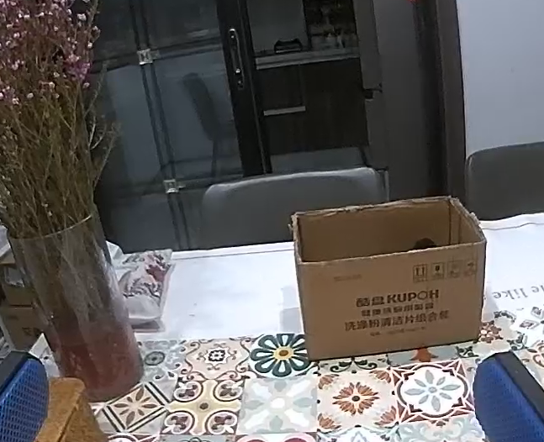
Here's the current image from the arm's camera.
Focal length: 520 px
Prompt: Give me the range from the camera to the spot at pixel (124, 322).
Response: 65.2 centimetres

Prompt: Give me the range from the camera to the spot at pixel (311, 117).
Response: 363.8 centimetres

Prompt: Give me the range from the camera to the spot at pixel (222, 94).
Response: 182.8 centimetres

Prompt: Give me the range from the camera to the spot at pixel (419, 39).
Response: 180.5 centimetres

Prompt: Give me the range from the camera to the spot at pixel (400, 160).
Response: 201.3 centimetres

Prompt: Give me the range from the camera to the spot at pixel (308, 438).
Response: 54.3 centimetres

